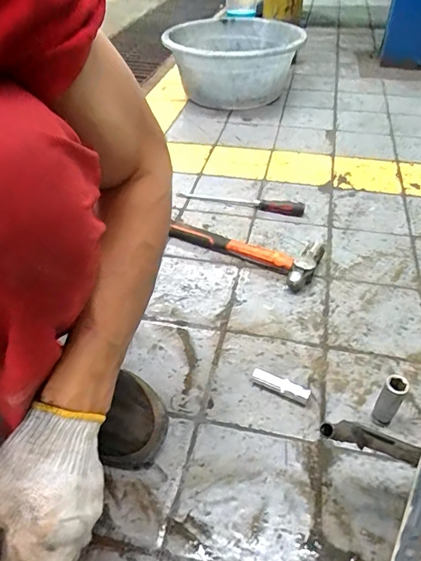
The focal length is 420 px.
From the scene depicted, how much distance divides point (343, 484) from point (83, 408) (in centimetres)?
31.8

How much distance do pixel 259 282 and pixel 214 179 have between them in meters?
0.377

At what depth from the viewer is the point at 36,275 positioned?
0.671 feet

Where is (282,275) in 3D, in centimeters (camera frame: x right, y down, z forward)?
(12.8, -0.9, 73.9)

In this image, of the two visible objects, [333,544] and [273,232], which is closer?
[333,544]

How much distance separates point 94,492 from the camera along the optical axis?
34.6 cm

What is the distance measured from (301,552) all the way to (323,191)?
0.726 meters

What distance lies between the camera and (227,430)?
52.8cm

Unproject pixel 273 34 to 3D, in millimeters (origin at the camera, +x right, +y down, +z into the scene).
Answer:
(211, -829, 1403)

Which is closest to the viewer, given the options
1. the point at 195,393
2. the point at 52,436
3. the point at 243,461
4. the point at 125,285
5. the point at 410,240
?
the point at 52,436

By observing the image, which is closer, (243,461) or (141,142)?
(141,142)

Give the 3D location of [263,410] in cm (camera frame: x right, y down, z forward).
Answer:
(7.0, 17.0, 54.7)

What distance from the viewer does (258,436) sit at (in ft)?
1.709

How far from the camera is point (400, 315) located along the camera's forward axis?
0.660 metres

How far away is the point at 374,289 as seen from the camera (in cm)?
70.4

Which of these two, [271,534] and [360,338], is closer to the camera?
[271,534]

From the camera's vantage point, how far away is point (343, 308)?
26.58 inches

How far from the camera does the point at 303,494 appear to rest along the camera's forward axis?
1.542 feet

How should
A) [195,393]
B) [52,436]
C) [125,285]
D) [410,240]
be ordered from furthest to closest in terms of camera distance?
[410,240] → [195,393] → [125,285] → [52,436]

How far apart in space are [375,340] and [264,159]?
0.592m

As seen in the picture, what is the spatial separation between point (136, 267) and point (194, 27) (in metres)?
1.484

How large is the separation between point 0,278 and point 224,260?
58.8 centimetres

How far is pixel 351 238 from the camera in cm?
81.3
